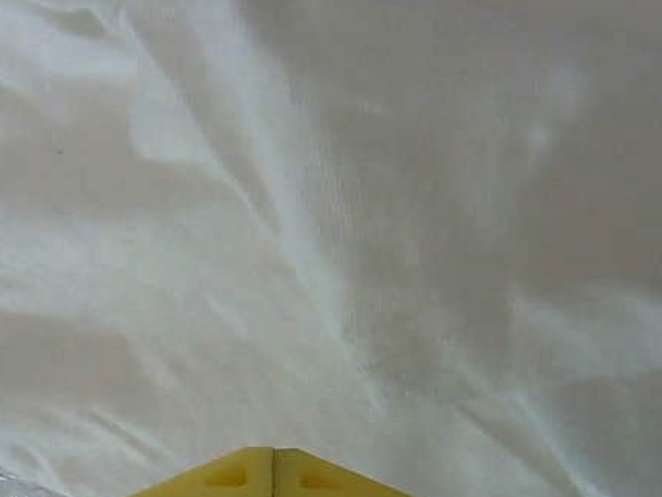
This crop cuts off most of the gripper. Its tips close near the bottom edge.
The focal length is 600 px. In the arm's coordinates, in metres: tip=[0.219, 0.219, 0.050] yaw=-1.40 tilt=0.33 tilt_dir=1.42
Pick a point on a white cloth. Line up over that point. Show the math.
White cloth: at (374, 183)
Where the gripper would land: (328, 366)
Error right in the picture ≈ 0.007 m
Error up in the picture ≈ 0.040 m
Picture right, in the arm's axes = (cos(yaw), sin(yaw)) = (cos(-1.40), sin(-1.40)) = (0.170, -0.985)
Picture up, in the arm's axes = (-sin(yaw), cos(yaw)) = (0.985, 0.170)
Move = error right × picture right + error up × picture up = 0.007 × (0.170, -0.985) + 0.040 × (0.985, 0.170) = (0.041, 0.000) m
New position = tip + move = (0.219, 0.219) + (0.041, 0.000) = (0.260, 0.219) m
Length of the move = √(0.041² + 0.000²) = 0.041 m
Lined up before the move (within 0.02 m)? 0.041 ≥ 0.02, so no
